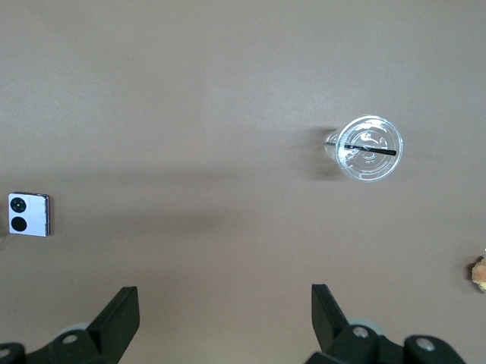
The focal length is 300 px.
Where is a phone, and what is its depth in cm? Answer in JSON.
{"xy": [29, 214], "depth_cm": 58.6}
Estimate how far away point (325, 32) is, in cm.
53.3
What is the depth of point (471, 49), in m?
0.531
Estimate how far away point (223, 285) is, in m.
0.620
